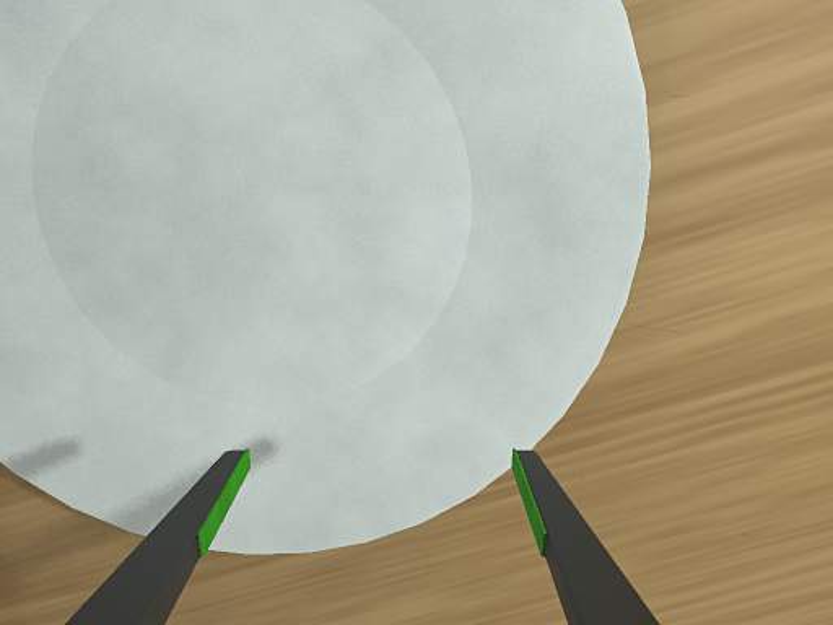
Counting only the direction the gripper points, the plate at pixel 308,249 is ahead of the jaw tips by 0.082m.
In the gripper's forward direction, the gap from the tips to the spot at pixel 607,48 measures 0.069m.
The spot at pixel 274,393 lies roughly 0.096m from the fingertips.
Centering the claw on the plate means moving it 0.030m to the left and 0.036m up.
